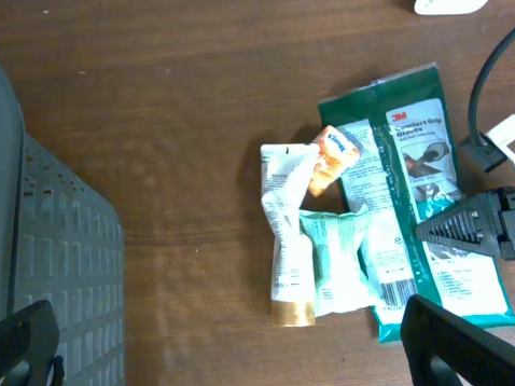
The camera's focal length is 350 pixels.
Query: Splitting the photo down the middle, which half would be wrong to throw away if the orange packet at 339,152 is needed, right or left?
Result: Right.
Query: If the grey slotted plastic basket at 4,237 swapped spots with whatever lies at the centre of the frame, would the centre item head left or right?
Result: Left.
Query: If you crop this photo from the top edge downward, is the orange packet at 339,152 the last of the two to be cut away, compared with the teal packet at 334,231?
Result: No.
